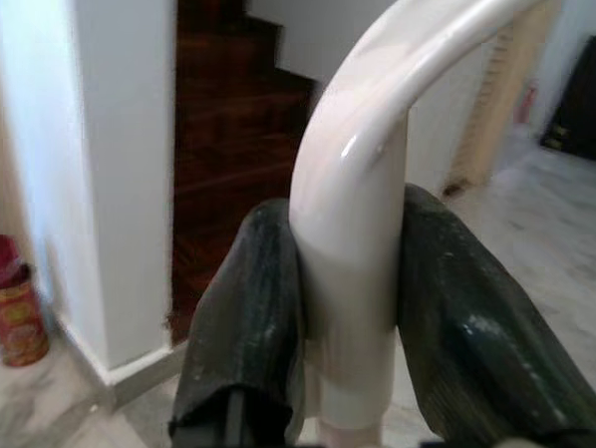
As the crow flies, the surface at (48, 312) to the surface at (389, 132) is 115 centimeters.
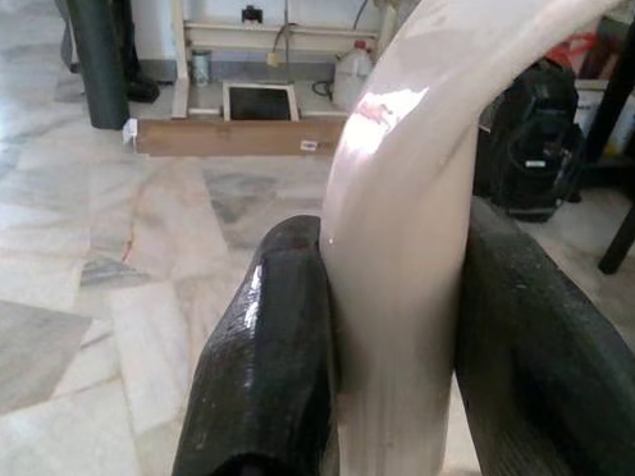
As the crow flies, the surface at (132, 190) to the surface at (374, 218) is 136 centimeters.
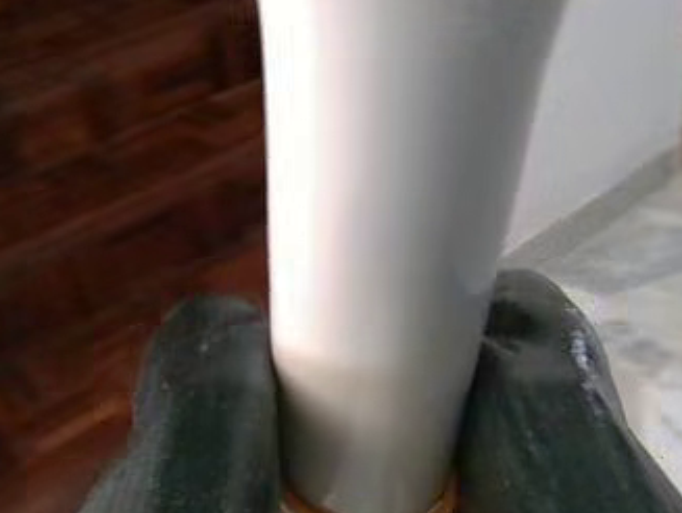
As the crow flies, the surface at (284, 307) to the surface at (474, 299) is 2 centimeters.
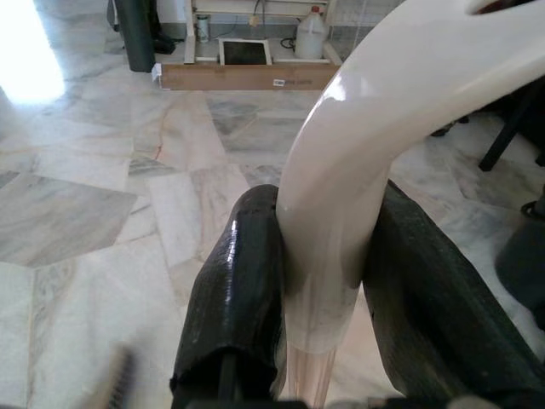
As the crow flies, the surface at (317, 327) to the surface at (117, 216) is 95 centimeters.
